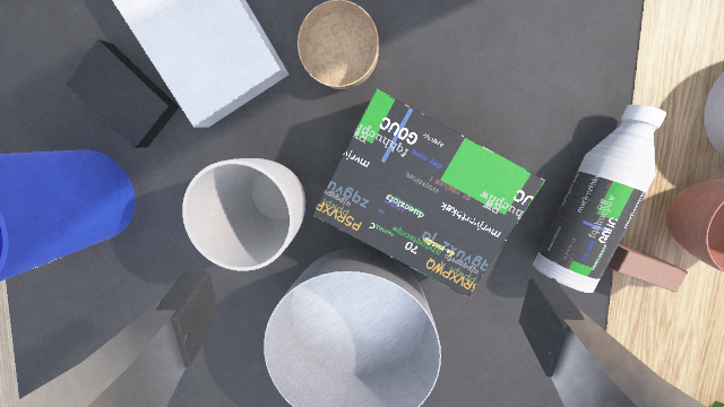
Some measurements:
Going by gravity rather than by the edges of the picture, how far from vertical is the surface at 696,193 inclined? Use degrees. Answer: 12
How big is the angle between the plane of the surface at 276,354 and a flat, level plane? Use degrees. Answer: 88
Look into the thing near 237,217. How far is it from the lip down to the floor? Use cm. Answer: 10
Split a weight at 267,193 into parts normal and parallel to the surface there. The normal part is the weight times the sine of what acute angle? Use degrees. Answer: 90
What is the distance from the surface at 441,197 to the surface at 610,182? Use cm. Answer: 15
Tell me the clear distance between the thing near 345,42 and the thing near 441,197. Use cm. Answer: 2
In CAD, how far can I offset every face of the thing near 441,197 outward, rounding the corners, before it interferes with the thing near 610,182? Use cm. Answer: 5
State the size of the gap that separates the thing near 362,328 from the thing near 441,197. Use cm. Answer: 2
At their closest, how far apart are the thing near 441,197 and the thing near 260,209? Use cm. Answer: 1
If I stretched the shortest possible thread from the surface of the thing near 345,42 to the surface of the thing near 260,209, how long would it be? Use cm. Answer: 9
